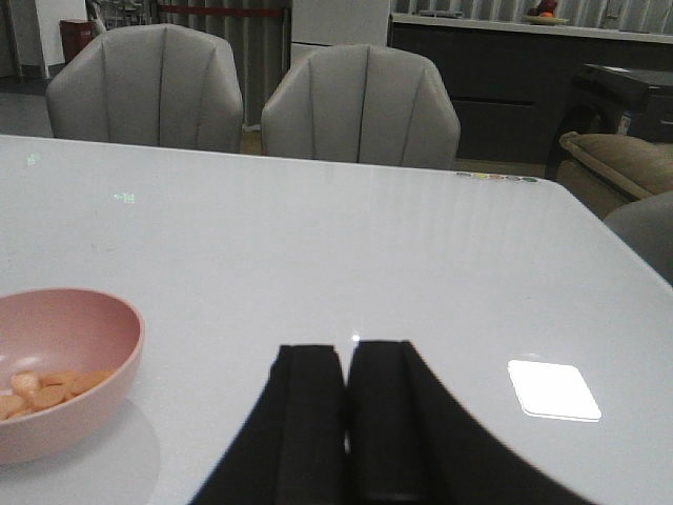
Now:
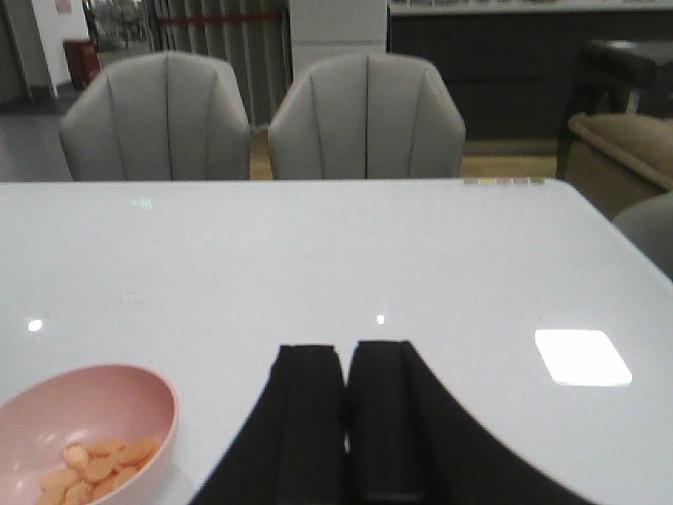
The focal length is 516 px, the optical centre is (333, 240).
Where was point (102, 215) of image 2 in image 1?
[81, 168]
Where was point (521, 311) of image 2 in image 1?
[509, 291]
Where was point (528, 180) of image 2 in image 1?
[520, 178]
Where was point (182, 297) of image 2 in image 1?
[158, 248]
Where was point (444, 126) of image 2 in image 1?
[439, 124]
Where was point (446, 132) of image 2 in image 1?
[441, 129]
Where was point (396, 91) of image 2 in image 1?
[395, 85]
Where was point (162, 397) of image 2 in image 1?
[128, 328]
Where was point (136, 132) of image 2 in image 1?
[125, 101]
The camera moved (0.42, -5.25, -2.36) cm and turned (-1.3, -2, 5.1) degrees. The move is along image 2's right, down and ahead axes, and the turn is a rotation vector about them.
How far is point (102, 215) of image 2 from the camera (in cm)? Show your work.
Same point in image 1: (81, 168)
Lens distortion: small
With the camera's turn undone = (81, 168) rotated by (1.3, 2, -5.1) degrees = (96, 179)
Shift in y = 179 − 215 = -36 px
Pixels from centre = 179 − 240 = -61 px
Depth = (focal length × move down − pixels from centre × move ahead) ÷ shift = (516 × (-5.25) − (-61) × (-2.36)) ÷ (-36) = (-2709 − 143.96) ÷ (-36) = -2852.96 ÷ (-36) = 79.2 cm
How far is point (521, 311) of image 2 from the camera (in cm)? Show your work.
Same point in image 1: (509, 291)
Lens distortion: small
With the camera's turn undone = (509, 291) rotated by (1.3, 2, -5.1) degrees = (532, 263)
Shift in y = 263 − 311 = -48 px
Pixels from centre = 263 − 240 = 23 px
Depth = (focal length × move down − pixels from centre × move ahead) ÷ shift = (516 × (-5.25) − 23 × (-2.36)) ÷ (-48) = (-2709 − (-54.28)) ÷ (-48) = -2654.72 ÷ (-48) = 55.3 cm
